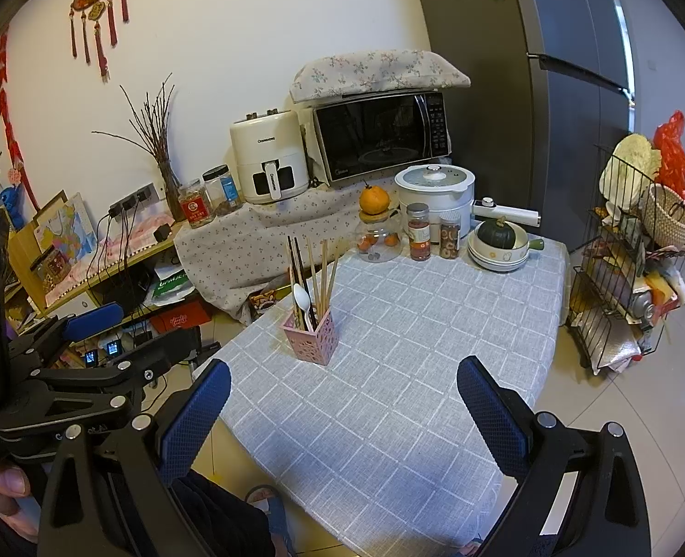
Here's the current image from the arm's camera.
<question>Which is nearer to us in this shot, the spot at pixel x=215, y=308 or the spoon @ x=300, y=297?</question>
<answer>spoon @ x=300, y=297</answer>
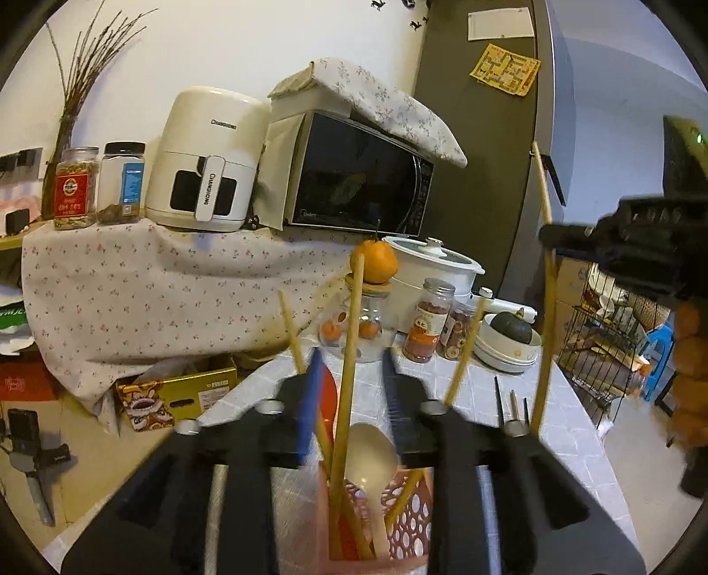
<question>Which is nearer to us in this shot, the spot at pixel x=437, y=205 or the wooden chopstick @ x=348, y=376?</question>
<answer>wooden chopstick @ x=348, y=376</answer>
